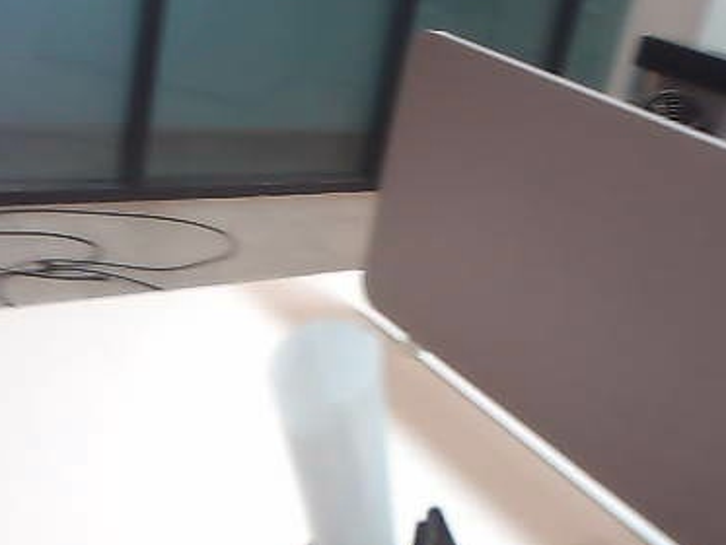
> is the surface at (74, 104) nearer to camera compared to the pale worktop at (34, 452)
No.
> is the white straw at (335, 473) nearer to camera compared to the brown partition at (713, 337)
Yes.
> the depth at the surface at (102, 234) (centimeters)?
It's about 284.0 cm away.
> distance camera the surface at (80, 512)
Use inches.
About 26.5 in from the camera.
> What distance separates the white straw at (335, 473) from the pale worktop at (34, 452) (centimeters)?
The distance is about 71.2 cm.
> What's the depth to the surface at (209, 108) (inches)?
The surface at (209, 108) sits about 124.7 in away.
